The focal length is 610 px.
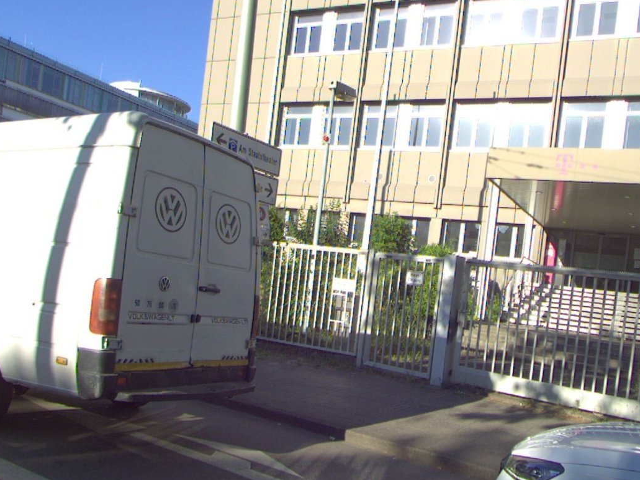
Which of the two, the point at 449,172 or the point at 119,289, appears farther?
the point at 449,172

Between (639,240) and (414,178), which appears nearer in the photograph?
(639,240)

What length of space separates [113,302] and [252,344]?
5.26 feet

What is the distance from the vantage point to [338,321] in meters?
11.0

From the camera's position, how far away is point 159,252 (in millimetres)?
4884

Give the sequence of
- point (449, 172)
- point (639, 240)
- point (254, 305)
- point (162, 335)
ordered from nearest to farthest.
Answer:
point (162, 335) < point (254, 305) < point (639, 240) < point (449, 172)

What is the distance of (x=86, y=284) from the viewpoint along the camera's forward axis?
454 centimetres

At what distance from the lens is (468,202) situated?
2714cm

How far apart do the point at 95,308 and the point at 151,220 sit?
779 mm

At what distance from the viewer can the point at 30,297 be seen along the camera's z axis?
4.82m

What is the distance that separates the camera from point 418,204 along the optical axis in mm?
28317

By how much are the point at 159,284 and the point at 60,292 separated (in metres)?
0.71

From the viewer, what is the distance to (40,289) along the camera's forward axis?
15.8 ft

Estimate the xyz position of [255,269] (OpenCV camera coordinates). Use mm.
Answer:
(-620, 276, 5962)

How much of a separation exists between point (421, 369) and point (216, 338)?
6.36 m

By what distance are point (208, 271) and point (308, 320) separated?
587cm

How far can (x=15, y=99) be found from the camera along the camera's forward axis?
6824 cm

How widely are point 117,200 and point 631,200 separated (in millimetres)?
16395

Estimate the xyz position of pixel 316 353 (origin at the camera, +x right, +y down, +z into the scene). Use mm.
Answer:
(-70, 2009, 11223)

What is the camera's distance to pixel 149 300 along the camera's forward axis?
4.80m

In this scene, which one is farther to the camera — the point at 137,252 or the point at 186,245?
the point at 186,245

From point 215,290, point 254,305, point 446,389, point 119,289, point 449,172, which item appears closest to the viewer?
point 119,289

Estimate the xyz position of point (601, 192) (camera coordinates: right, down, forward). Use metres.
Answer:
(7.74, -1.27, 16.63)
